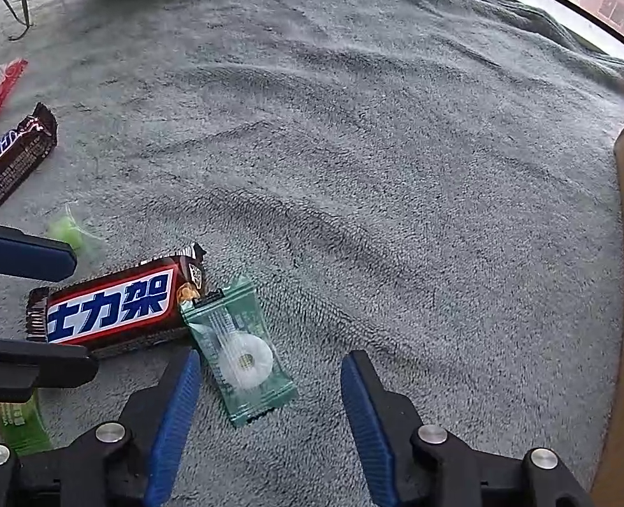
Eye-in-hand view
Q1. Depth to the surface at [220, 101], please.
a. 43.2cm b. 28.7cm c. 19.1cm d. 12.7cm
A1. c.

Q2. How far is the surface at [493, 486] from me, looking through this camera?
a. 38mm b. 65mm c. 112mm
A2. b.

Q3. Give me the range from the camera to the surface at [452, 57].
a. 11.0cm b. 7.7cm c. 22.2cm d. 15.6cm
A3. c.

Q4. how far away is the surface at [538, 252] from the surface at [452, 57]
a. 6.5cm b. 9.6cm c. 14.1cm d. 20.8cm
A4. c.

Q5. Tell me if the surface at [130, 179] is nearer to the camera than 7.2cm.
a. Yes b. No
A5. b.

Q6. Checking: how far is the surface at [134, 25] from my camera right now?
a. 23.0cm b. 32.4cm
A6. a.

